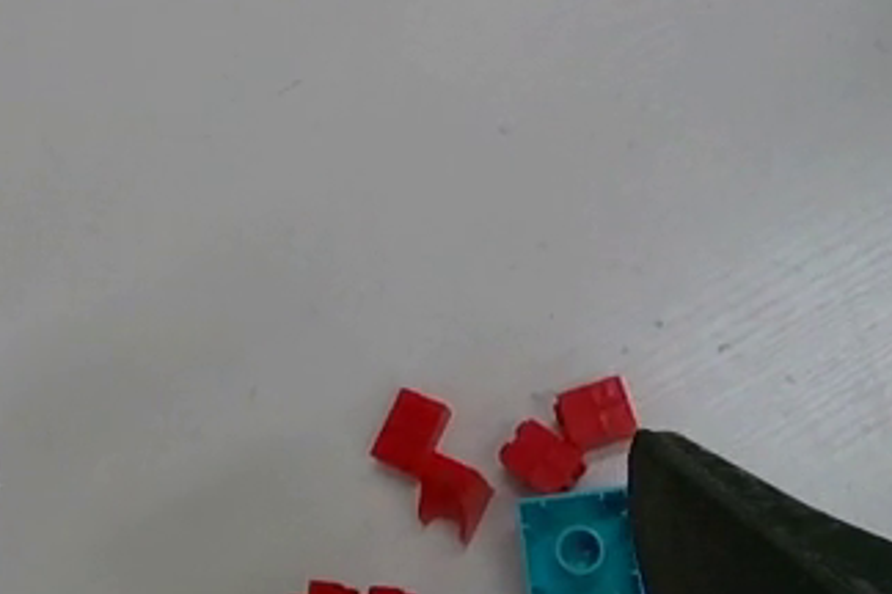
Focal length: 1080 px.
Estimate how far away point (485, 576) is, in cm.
31.6
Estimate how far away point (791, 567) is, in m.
0.095
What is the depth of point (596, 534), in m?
0.290
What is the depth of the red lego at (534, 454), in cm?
30.2
